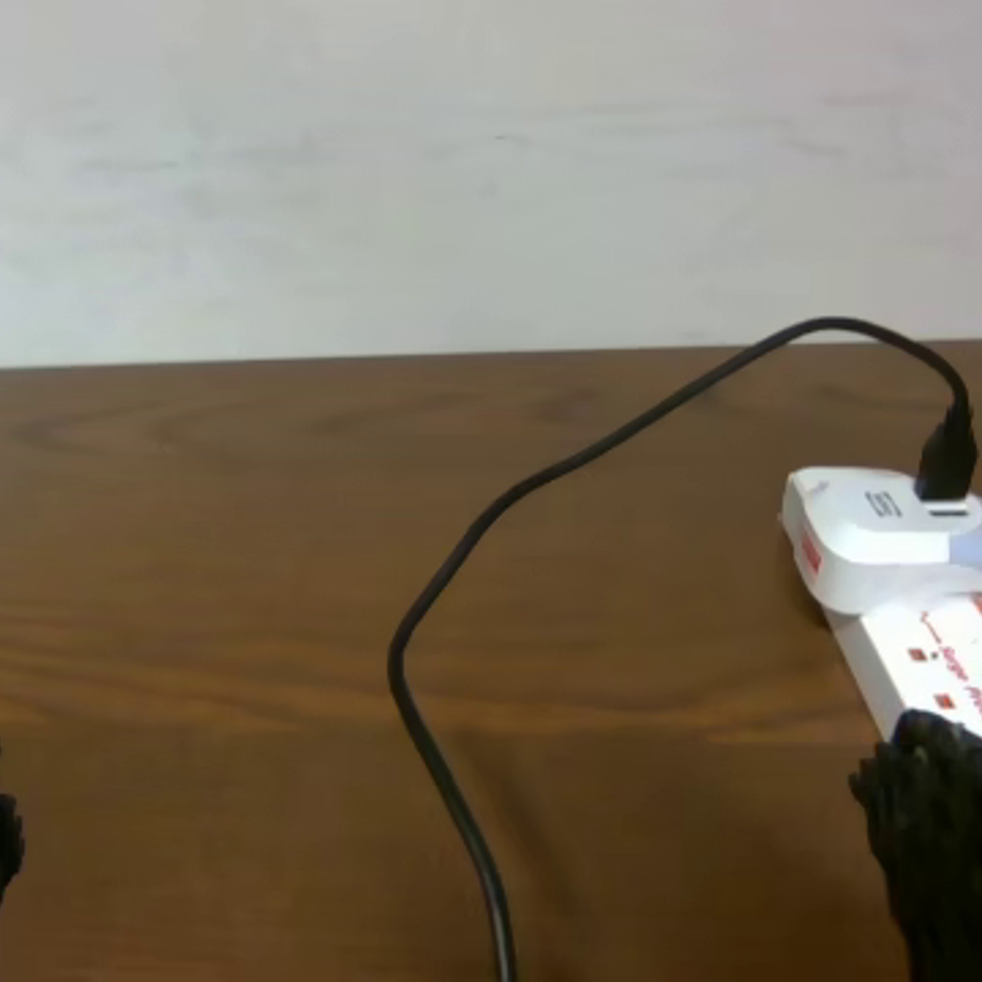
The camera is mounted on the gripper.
left or right to line up w/ the white adapter at (901,560)? Answer in JSON.
Answer: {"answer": "right"}
What is the remaining forward travel for the fingers to reach the white adapter at (901,560) in mm? Answer in JSON.
Answer: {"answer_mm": 197}
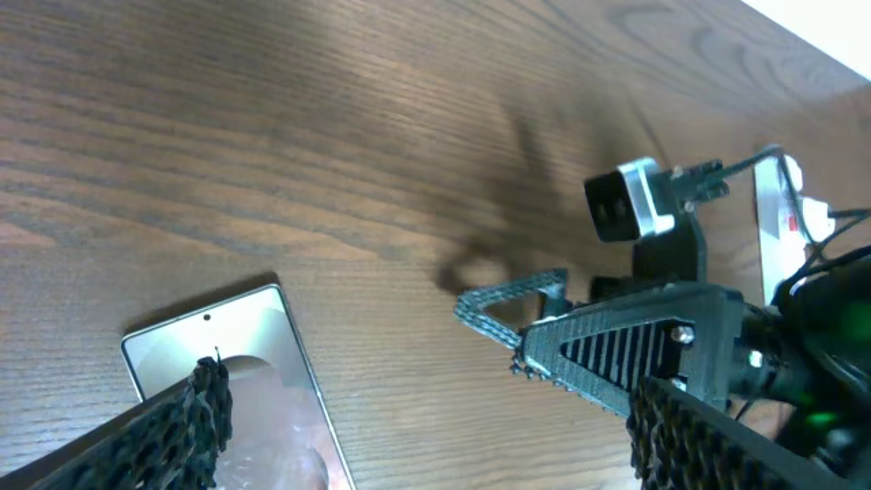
left or right to line up w/ the phone? Answer in JSON.
Answer: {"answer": "left"}
What is the remaining forward travel for the fingers to reach the phone in mm? Answer in JSON.
Answer: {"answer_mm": 93}
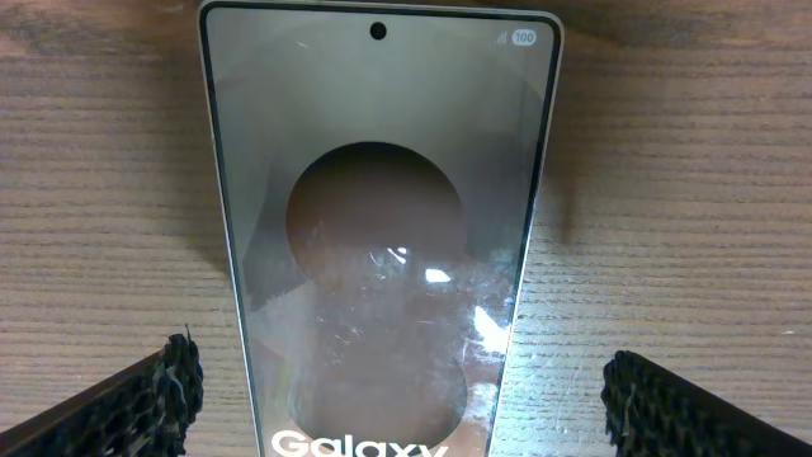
What is the remaining forward travel for the fingers to reach the phone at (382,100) in mm? Answer in JSON.
Answer: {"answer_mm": 23}
